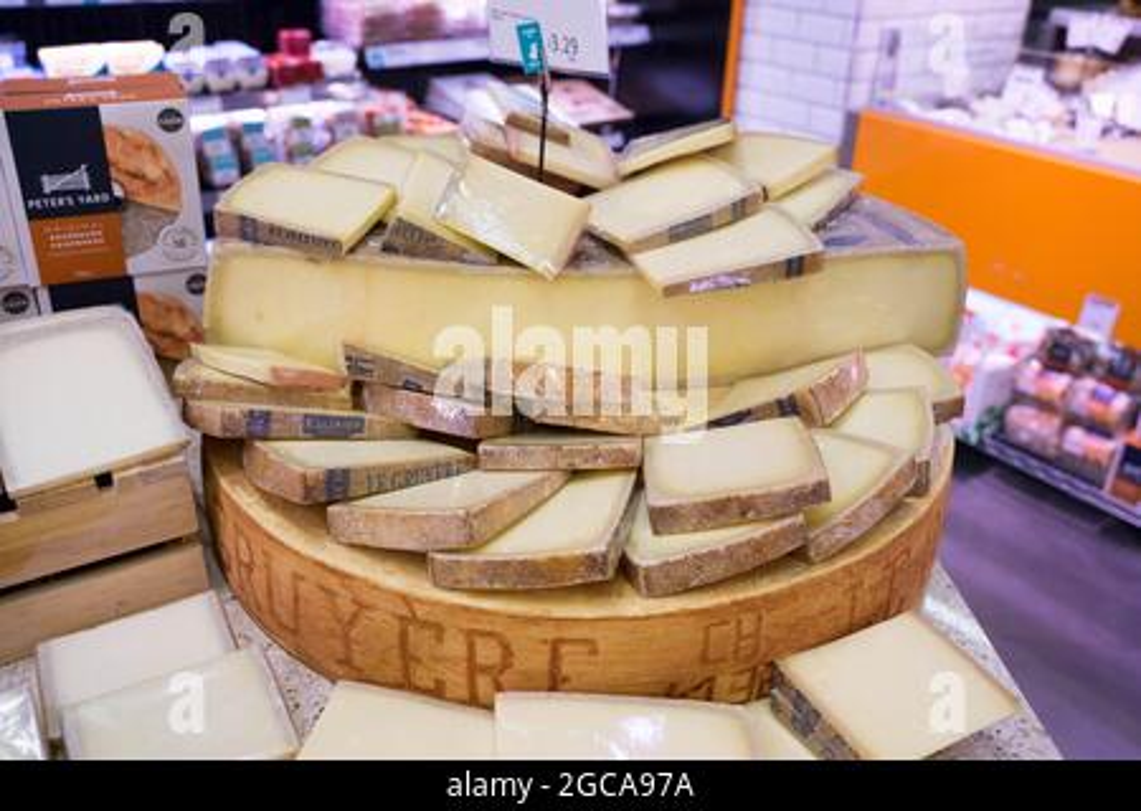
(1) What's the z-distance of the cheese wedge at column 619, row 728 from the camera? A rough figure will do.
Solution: Roughly 93 cm.
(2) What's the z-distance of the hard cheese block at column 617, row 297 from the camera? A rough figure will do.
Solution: Roughly 109 cm.
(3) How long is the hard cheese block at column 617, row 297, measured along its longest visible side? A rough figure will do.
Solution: Around 54 cm, longest side.
